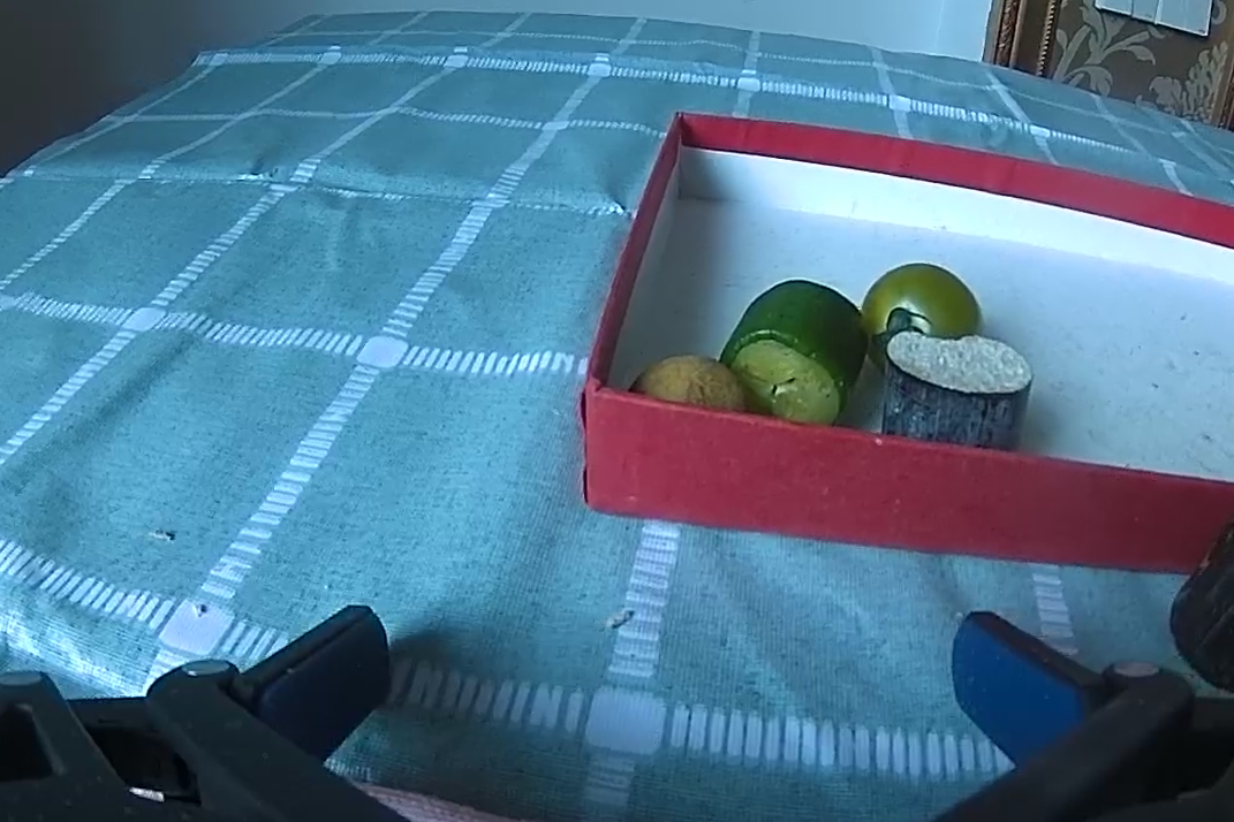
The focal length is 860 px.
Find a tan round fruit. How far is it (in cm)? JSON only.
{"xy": [680, 379], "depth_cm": 18.7}
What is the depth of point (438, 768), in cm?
13.6
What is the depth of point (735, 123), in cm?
32.0
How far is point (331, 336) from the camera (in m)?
0.24
